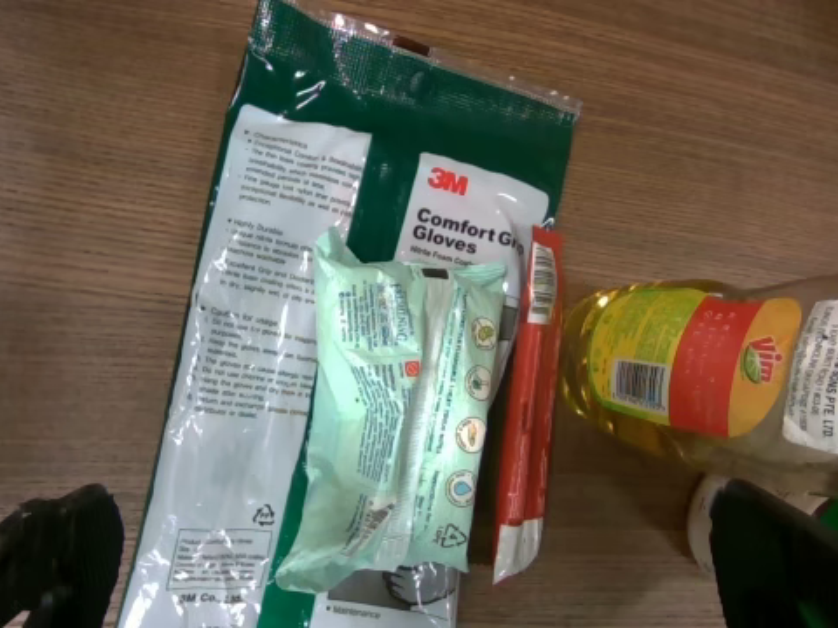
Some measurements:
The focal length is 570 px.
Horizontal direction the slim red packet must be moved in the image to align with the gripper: left.
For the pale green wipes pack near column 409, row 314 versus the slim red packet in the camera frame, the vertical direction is up.
